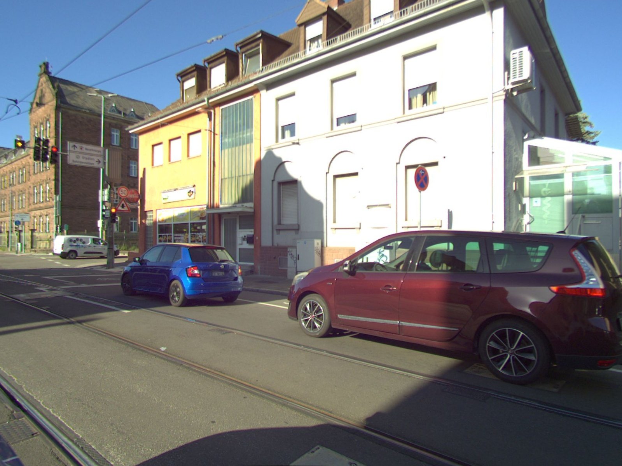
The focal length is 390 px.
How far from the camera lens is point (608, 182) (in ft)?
34.7

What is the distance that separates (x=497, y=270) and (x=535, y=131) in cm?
930

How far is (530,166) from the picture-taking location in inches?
454

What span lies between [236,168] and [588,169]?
11.9 m

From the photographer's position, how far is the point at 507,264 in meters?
4.25

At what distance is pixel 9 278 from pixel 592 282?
16.7 meters

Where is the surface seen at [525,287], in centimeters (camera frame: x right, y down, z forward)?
(217, 53, 408)

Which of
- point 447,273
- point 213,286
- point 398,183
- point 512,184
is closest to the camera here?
point 447,273

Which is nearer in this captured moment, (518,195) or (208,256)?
(208,256)

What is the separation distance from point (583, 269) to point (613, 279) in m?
0.25

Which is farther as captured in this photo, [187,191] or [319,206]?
[187,191]

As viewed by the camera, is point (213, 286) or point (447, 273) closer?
point (447, 273)

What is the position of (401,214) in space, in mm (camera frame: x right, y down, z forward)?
(2683, -550, 11803)

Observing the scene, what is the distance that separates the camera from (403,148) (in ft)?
38.7

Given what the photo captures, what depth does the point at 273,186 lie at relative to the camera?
15.1 metres

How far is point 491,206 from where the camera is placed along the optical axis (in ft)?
33.2

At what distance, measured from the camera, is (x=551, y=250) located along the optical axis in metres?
4.06

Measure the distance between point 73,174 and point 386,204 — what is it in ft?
154

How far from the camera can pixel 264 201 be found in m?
15.3

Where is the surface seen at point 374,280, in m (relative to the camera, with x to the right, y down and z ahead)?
(0.84, 0.61, 5.23)

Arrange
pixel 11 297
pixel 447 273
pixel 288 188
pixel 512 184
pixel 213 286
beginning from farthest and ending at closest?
pixel 288 188
pixel 512 184
pixel 11 297
pixel 213 286
pixel 447 273

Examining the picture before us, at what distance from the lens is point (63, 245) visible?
27.9 meters

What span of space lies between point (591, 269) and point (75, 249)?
32233 mm
